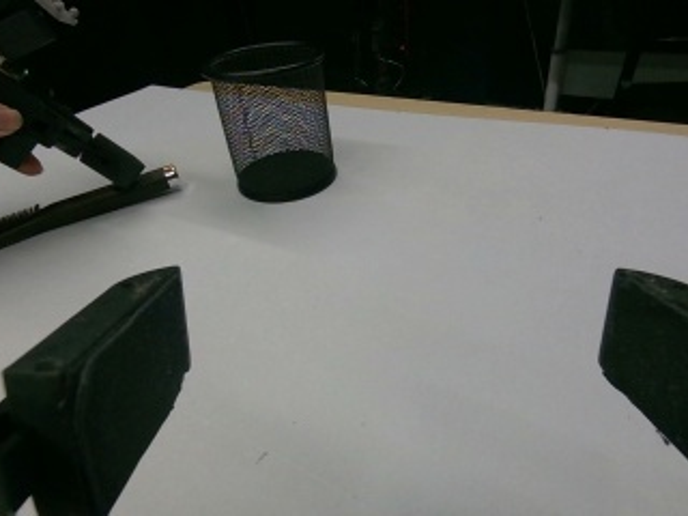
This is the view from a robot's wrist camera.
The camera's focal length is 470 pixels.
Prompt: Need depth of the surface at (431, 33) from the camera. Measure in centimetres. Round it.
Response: approximately 186 centimetres

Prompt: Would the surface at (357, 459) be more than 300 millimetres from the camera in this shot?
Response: no

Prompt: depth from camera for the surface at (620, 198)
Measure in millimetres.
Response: approximately 317 millimetres

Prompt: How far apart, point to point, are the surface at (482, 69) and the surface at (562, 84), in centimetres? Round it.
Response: approximately 34 centimetres

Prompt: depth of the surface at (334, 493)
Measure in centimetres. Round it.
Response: approximately 18 centimetres

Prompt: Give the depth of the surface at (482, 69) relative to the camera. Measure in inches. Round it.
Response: approximately 71 inches

